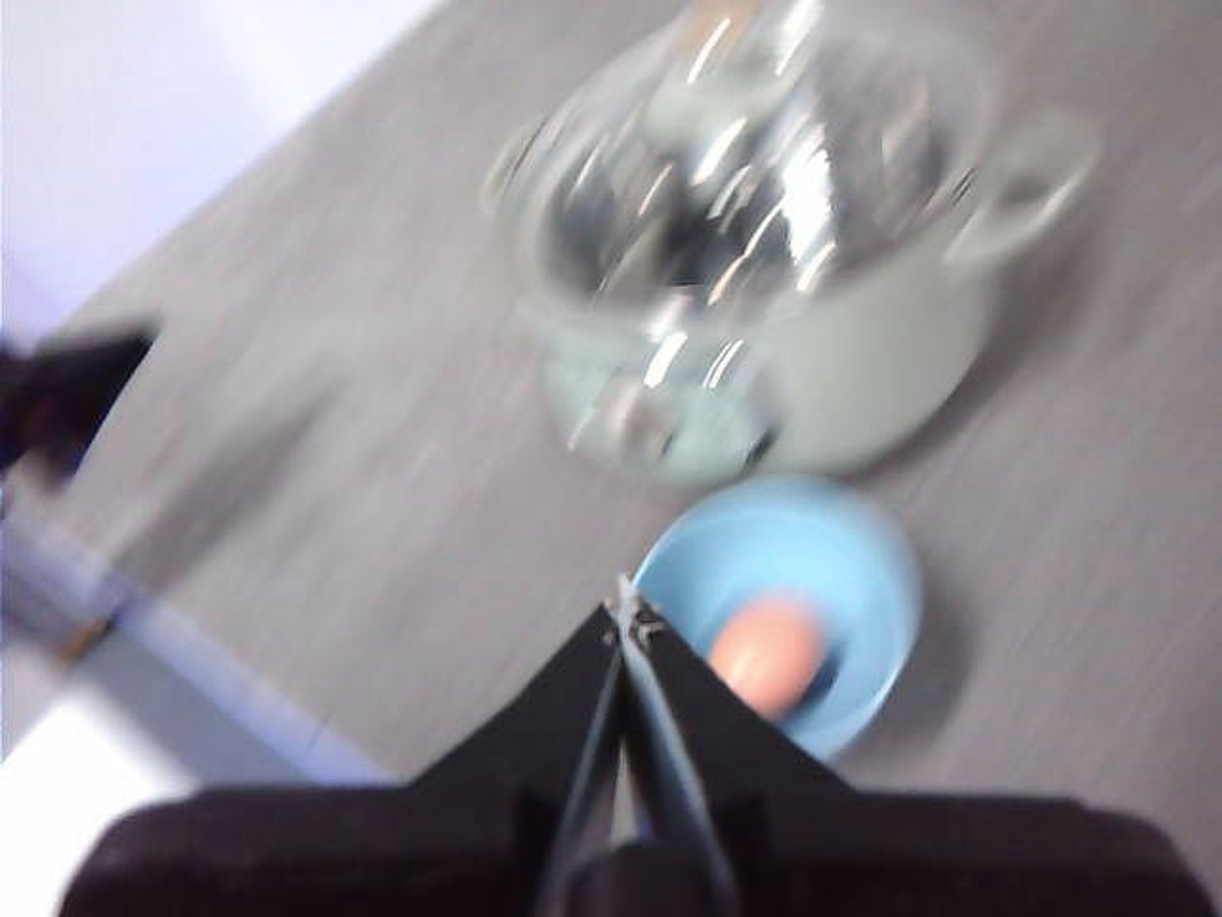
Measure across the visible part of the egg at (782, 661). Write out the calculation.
Physical span ≈ 4.3 cm
Endpoints: (736, 614), (808, 687)
Apparent span = sqrt((808 - 736)^2 + (687 - 614)^2) = 103 px
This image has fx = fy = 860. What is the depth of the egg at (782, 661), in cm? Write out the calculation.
Distance = focal length * physical span / apparent span = 860 * 4.3 / 103 = 35.9 cm
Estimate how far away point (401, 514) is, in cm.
52.8
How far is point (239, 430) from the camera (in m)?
0.626
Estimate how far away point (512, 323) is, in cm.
61.8
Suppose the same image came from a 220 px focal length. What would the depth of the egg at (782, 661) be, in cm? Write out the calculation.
Distance = focal length * physical span / apparent span = 220 * 4.3 / 103 = 9.2 cm
